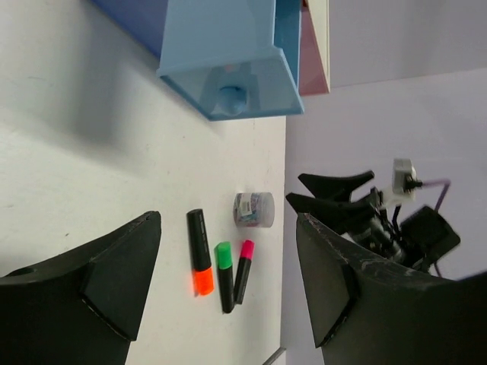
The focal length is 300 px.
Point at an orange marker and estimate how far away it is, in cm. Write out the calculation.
Location: (198, 239)
Edge pixels: (195, 209), (205, 294)
Span in the image = √((205 − 195)² + (294 − 209)²) = 86 px
True span ≈ 10.7 cm
Distance from the camera = focal length × true span / span in the image = 300 × 10.7 / 86 = 37.3 cm
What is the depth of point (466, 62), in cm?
74.9
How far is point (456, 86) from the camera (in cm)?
78.3
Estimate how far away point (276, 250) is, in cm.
73.8
